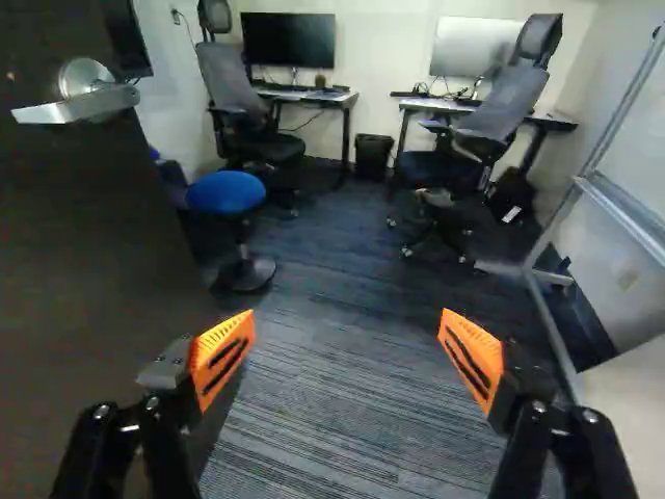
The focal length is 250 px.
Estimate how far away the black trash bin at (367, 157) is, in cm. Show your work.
Physical span ~ 30.8 cm
Edge pixels: (356, 156), (387, 159)
Span in the image = sqrt((387 - 356)**2 + (159 - 156)**2) = 31 px
Depth = focal length * physical span / span in the image = 250 * 30.8 / 31 = 248.4 cm
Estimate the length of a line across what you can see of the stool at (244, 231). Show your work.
Physical span ~ 59.1 cm
Edge pixels: (213, 172), (270, 280)
Span in the image = sqrt((270 - 213)**2 + (280 - 172)**2) = 122 px
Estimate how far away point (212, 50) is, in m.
1.464
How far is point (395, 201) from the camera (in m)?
2.235
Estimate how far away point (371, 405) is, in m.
0.952
